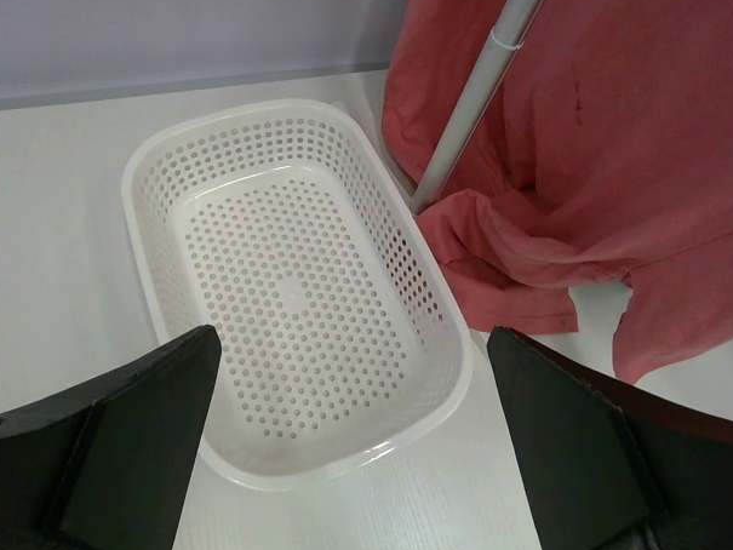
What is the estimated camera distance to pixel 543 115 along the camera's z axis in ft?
1.390

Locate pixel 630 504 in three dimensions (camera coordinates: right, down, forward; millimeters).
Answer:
(42, 37, 74)

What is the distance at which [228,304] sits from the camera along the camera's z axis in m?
0.476

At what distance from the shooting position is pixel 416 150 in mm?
581

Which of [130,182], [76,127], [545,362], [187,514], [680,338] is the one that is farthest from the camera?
[76,127]

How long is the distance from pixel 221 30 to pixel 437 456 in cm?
52.7

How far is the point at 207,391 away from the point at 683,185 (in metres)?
0.289

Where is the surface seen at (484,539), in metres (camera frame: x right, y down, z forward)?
(0.105, 0.236, 0.417)

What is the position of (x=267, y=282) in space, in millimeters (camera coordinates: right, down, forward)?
(-103, 8, 491)

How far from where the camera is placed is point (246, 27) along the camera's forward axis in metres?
0.555

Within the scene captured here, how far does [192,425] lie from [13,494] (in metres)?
0.064

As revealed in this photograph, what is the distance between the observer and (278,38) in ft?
1.903

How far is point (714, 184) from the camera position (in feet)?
0.849

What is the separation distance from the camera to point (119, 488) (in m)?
0.087

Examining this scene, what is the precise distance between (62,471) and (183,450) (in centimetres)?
5.0

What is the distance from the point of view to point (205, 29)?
54.4cm

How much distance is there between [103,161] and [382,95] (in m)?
0.348

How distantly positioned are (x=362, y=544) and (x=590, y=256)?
0.302m

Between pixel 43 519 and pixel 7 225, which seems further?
pixel 7 225

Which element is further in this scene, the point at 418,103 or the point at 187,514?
the point at 418,103

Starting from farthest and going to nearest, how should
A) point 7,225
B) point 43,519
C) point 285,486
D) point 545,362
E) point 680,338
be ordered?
point 7,225 > point 285,486 > point 680,338 > point 545,362 > point 43,519

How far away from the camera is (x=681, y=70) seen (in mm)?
285

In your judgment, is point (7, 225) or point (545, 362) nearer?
point (545, 362)
